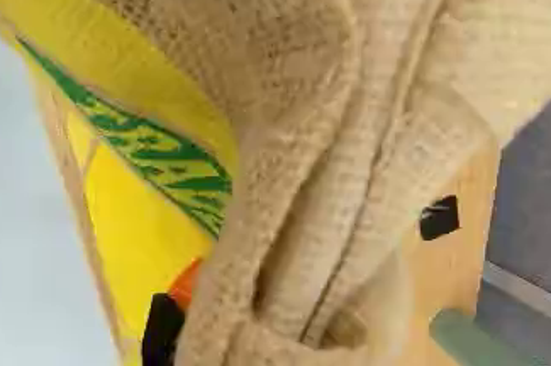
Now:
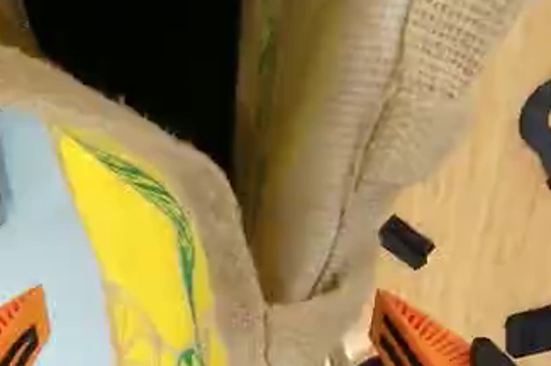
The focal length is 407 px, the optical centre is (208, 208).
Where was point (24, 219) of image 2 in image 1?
out of view
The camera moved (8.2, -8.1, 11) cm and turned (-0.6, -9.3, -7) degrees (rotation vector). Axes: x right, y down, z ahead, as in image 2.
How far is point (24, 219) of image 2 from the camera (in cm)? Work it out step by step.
Same point in image 1: out of view, so can't triangulate
Depth by eye ≈ 109.7 cm
